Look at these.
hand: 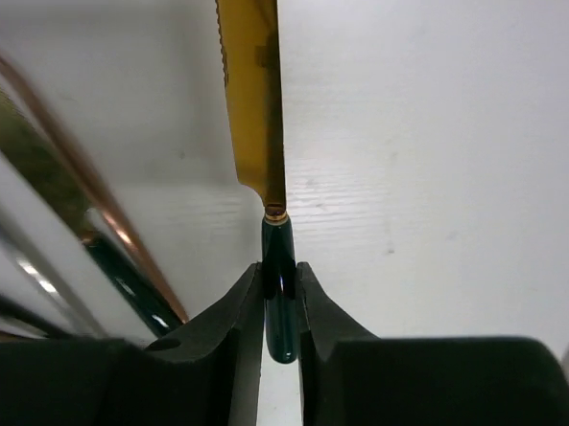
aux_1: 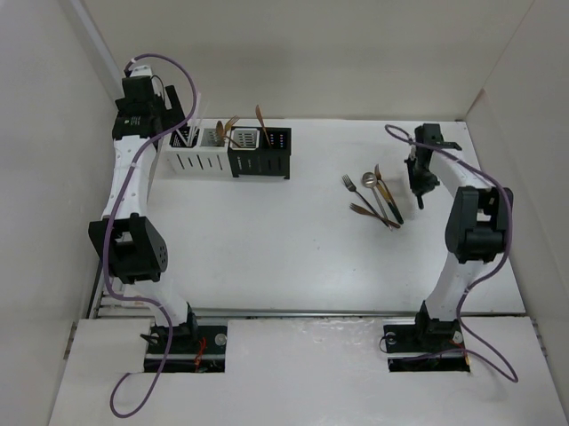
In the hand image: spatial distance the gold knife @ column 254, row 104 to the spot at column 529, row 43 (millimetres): 149
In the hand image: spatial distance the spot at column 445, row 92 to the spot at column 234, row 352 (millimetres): 163
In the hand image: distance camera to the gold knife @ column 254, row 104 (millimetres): 112
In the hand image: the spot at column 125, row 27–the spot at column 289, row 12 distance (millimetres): 63
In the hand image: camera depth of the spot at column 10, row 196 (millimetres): 164
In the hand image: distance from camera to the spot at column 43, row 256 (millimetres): 180
